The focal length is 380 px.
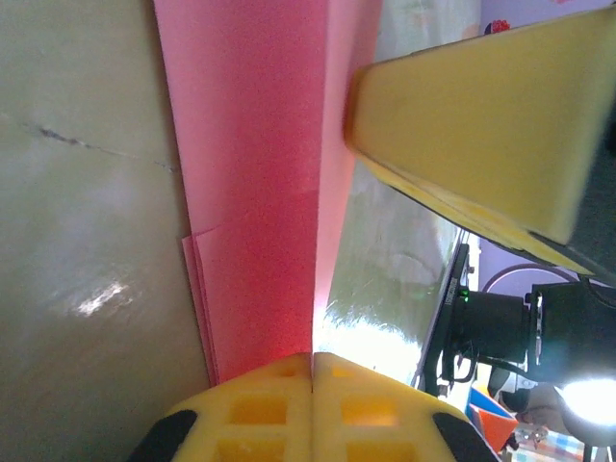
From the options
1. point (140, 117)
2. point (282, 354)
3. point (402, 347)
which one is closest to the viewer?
point (140, 117)

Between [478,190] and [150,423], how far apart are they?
70 mm

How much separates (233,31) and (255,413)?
0.228 ft

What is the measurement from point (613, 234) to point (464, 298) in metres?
0.326

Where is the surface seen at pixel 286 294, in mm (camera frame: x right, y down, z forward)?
(-5, 15, 89)

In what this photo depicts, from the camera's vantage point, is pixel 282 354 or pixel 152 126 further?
pixel 282 354

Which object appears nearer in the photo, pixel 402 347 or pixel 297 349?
pixel 297 349

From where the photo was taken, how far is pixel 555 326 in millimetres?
314

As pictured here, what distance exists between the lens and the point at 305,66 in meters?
0.068

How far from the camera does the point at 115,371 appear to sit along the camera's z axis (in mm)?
60

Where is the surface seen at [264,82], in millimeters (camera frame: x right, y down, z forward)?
(-8, -27, 69)

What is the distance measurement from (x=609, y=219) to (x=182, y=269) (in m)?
0.075

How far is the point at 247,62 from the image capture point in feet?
0.219

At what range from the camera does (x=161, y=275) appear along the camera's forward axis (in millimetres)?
67

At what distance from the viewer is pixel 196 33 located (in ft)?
0.208

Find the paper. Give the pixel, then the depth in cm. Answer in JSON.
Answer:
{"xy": [261, 192], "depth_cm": 7.7}

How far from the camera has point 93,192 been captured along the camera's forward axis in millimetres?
55

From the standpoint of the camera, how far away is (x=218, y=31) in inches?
2.52
